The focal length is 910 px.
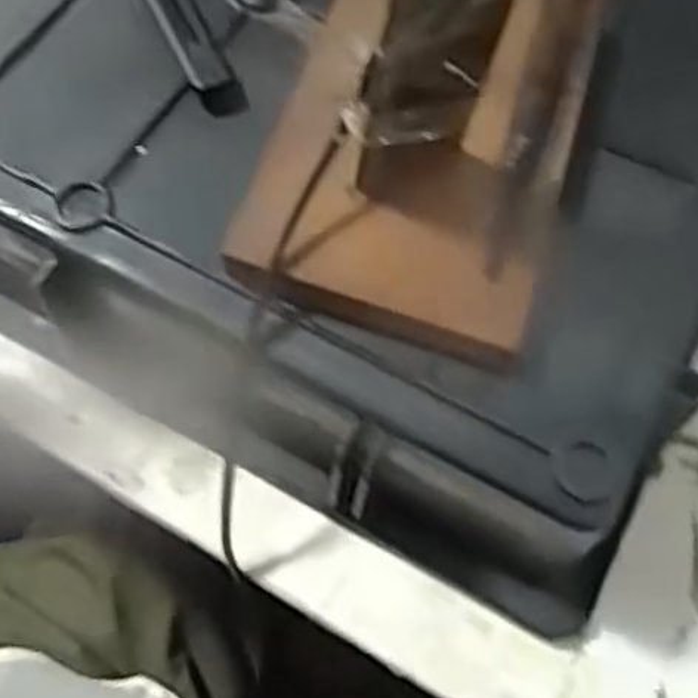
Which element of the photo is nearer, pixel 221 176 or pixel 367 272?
pixel 367 272

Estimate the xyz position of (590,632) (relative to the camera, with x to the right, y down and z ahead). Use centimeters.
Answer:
(9.1, 10.5, 35.3)

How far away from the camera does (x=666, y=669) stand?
35.3 cm

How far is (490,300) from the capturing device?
0.29 meters

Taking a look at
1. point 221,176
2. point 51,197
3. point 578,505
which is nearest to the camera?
point 578,505

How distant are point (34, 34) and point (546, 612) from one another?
0.30 meters

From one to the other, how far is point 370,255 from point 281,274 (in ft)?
0.10

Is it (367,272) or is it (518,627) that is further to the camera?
(518,627)

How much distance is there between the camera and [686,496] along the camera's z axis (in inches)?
14.83

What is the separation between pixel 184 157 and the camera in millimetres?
343

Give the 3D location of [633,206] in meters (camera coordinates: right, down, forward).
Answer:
(0.104, -0.053, 0.328)

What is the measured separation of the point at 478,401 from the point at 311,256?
0.07m

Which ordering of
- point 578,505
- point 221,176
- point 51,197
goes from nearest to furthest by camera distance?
point 578,505 → point 51,197 → point 221,176

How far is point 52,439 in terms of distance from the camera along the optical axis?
37.9cm

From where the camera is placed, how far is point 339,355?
30.2cm

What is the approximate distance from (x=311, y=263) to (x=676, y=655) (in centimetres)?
20.7

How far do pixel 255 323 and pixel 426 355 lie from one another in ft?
0.19

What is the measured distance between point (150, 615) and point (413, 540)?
0.28 m

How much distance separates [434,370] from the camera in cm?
29.9

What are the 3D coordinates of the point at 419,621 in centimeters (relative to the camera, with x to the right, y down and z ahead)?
(2.7, 10.3, 36.0)

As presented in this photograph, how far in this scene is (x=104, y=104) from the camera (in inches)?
13.13

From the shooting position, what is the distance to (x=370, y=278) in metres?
0.30
